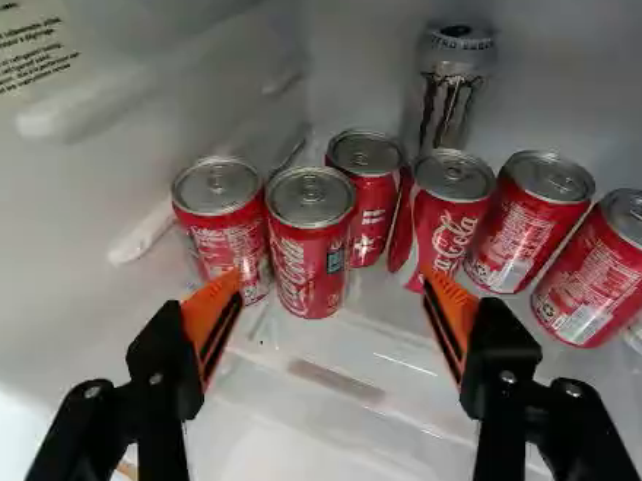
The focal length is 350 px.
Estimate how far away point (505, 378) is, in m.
0.116
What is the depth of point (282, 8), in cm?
29.5
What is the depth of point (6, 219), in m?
0.138
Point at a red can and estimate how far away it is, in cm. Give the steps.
Pixel: (310, 254)
Endpoints: (269, 242), (347, 242)
Span in pixels = 347 - 269 = 78 px
Actual span: about 4.6 cm
Distance from the camera = focal length * actual span / span in pixels = 350 * 4.6 / 78 = 20.6 cm
